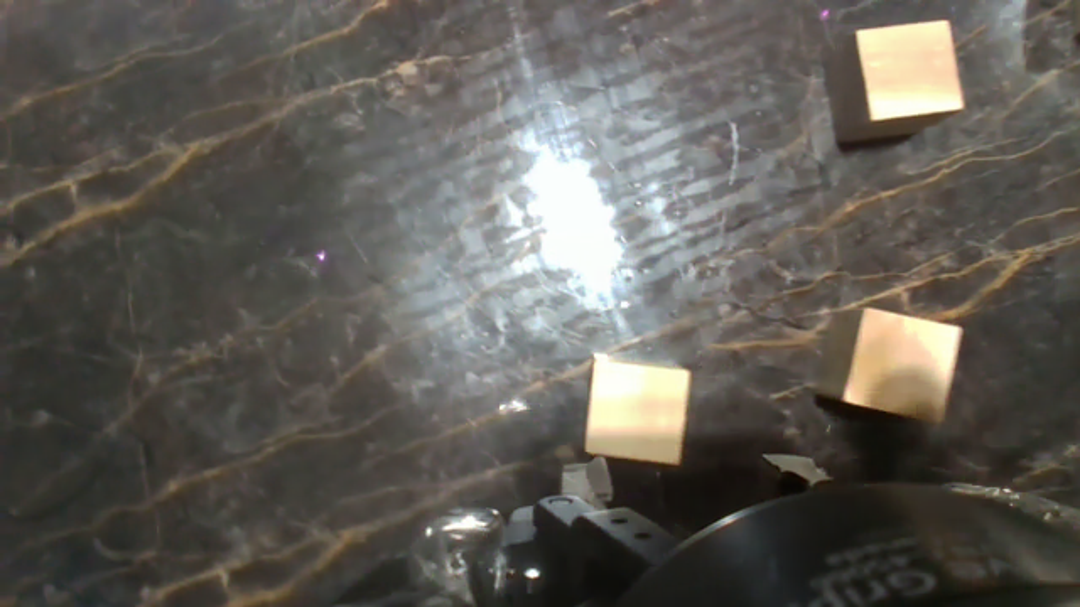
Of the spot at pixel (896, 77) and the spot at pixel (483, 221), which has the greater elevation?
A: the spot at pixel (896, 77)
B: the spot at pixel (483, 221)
A
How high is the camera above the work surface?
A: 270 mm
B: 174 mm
A
